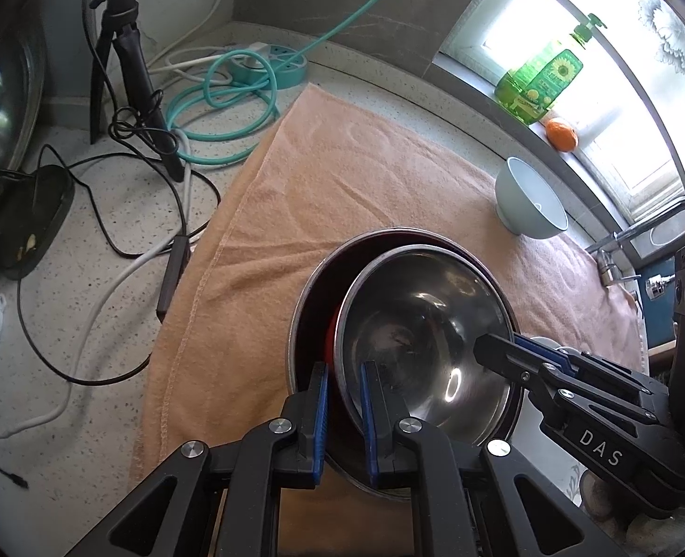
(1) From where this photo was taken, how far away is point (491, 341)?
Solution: About 142mm from the camera.
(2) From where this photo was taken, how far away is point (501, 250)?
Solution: About 287mm from the camera.
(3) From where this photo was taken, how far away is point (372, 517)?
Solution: About 152mm from the camera.
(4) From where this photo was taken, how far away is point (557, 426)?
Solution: About 79mm from the camera.
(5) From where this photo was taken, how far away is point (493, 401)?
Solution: About 141mm from the camera.
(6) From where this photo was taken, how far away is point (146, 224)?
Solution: About 212mm from the camera.
